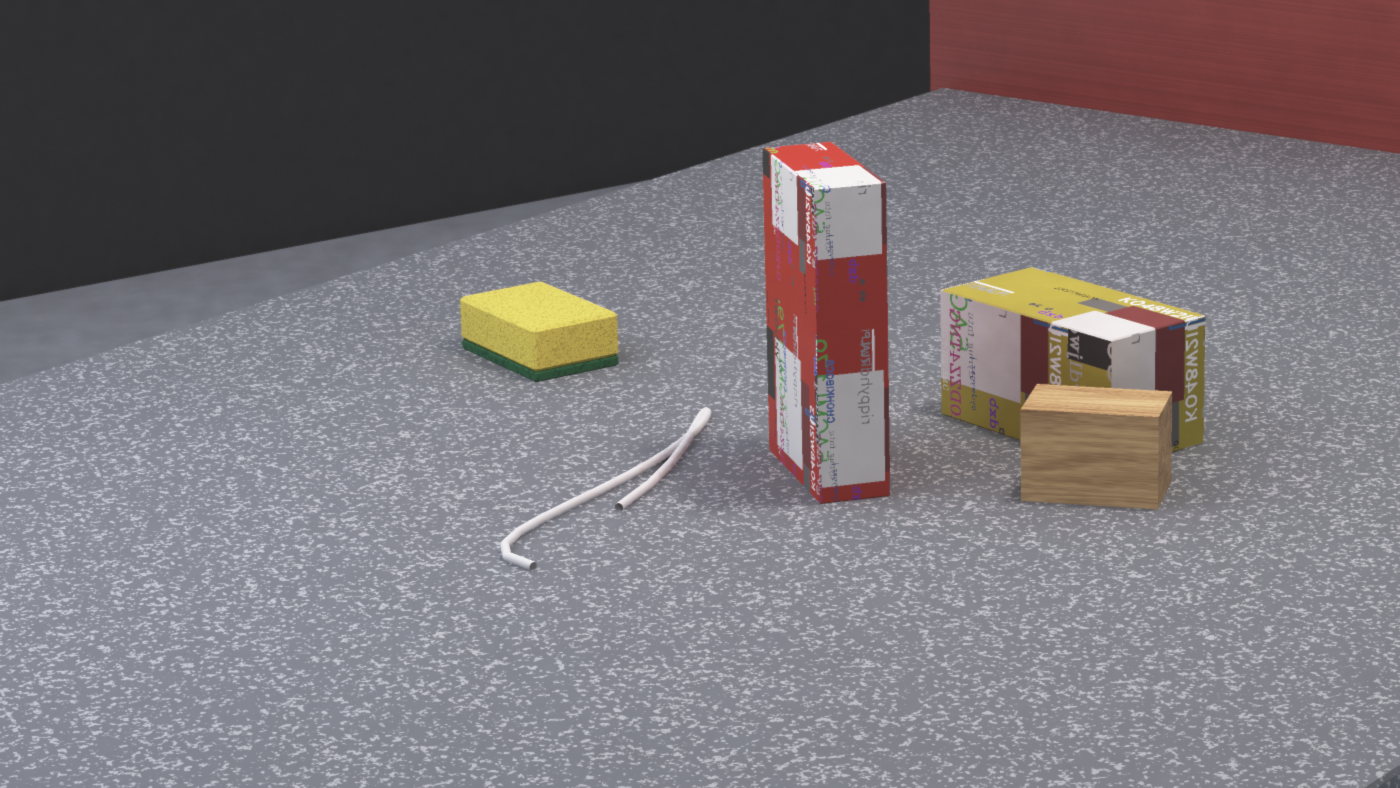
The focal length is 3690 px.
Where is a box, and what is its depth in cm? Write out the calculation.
Pixel: (1064, 348)
Edge pixels: (941, 346), (1204, 367)
Span in pixels = √((1204 − 941)² + (367 − 346)²) = 264 px
Actual span ≈ 15.2 cm
Distance from the camera = focal length × actual span / span in pixels = 3690 × 15.2 / 264 = 212.5 cm
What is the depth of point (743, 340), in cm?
221.8
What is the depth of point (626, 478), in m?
1.97
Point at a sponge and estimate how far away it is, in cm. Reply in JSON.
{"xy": [539, 331], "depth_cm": 213.9}
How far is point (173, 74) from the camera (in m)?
5.34
